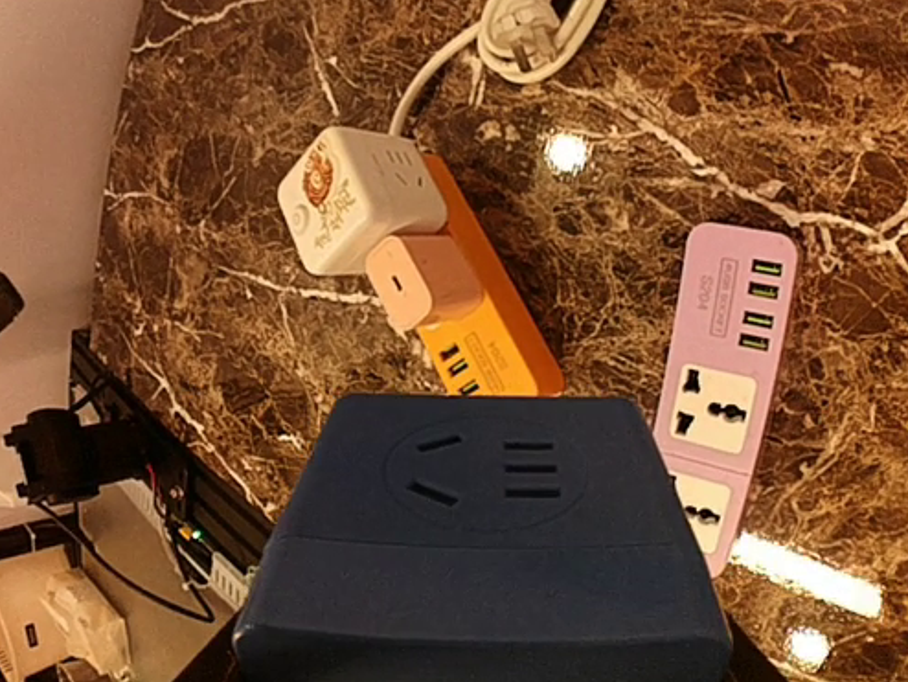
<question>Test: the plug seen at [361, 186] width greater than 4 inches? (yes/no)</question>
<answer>no</answer>
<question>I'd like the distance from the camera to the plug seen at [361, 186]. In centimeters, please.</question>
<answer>27 centimeters</answer>
